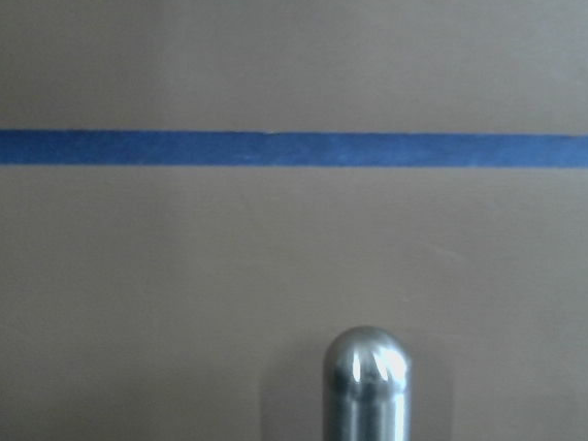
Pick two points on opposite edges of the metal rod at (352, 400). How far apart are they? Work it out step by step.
Real span ≈ 2.8 cm
Endpoints: (323, 400), (408, 402)
Span in the image = sqrt((408 - 323)^2 + (402 - 400)^2) = 85 px
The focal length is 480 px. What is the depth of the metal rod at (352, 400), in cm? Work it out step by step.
Distance from the camera = focal length * real span / span in the image = 480 * 2.8 / 85 = 15.8 cm
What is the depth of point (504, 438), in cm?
16.6
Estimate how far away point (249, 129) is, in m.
0.137
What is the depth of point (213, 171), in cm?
13.9
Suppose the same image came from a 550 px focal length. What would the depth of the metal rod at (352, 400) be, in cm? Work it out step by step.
Distance from the camera = focal length * real span / span in the image = 550 * 2.8 / 85 = 18.1 cm
